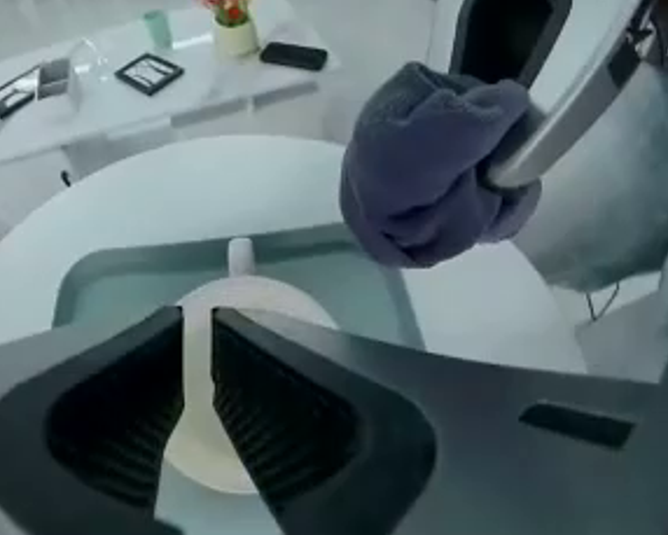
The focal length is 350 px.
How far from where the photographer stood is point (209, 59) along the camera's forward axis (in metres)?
0.68

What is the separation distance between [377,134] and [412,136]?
14 mm

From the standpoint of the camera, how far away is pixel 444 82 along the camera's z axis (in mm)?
122

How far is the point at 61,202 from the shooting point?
0.819 ft

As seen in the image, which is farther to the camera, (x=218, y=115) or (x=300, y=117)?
(x=300, y=117)

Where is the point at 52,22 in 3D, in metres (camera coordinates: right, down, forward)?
(-1.814, -1.556, 1.436)

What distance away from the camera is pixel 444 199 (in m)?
0.14

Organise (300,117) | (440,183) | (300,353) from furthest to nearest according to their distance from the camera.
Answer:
(300,117) > (440,183) > (300,353)

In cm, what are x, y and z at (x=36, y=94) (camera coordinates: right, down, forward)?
(-62.1, -33.3, 50.5)

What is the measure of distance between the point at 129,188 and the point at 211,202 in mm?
78

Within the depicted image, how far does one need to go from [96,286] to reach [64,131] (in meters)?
0.58

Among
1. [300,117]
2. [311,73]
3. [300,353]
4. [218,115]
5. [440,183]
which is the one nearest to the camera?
[300,353]

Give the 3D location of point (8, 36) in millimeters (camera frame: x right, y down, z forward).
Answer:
(-2175, -1465, 1349)

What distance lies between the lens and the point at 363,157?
0.439 ft

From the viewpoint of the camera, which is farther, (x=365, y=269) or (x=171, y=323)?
(x=365, y=269)

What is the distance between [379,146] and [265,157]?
0.630 ft

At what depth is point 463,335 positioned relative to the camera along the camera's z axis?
0.25 metres

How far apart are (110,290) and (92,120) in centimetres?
57.9

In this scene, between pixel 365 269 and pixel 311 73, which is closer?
pixel 365 269

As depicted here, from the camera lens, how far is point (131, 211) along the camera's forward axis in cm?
25.7

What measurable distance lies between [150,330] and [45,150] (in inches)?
29.54

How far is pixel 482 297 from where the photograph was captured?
264 millimetres

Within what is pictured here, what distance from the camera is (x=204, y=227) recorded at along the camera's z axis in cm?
26.0
